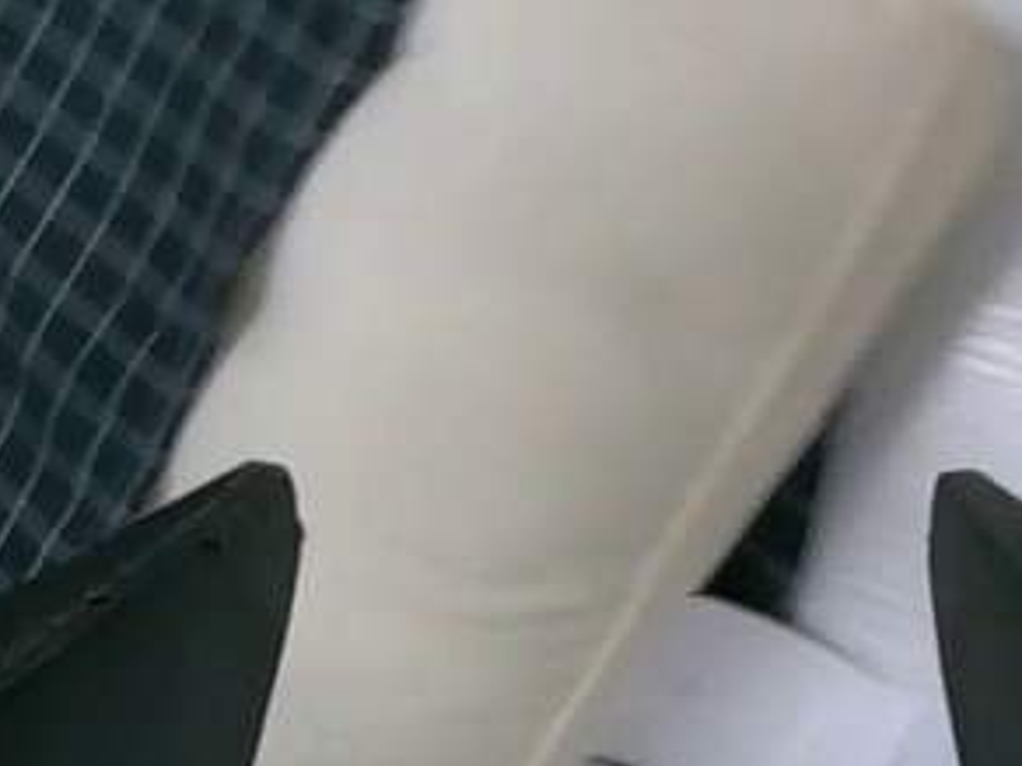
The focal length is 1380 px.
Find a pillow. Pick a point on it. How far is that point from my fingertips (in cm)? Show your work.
Where the fingertips would meet: pixel (607, 499), depth ≈ 14.9 cm
Pillow: pixel (561, 438), depth ≈ 29.4 cm
Ahead = object depth - fingertip depth = 29.4 - 14.9 = 14.5 cm
Right of the fingertips ≈ -1.5 cm
Down from the fingertips ≈ 0.6 cm
Straight-line distance = √(ahead² + right² + down²) = √(14.5² + (-1.5)² + 0.6²) = 14.6 cm
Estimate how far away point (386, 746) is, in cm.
31.6
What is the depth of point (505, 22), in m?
0.305
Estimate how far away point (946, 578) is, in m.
0.140
